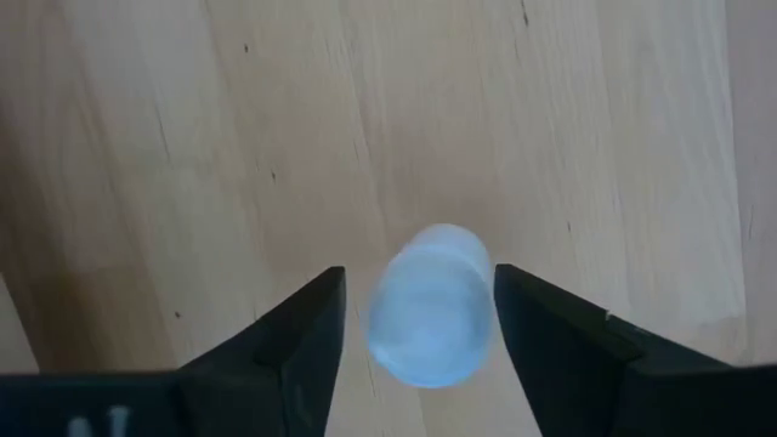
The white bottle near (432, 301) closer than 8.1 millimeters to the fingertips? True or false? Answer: False.
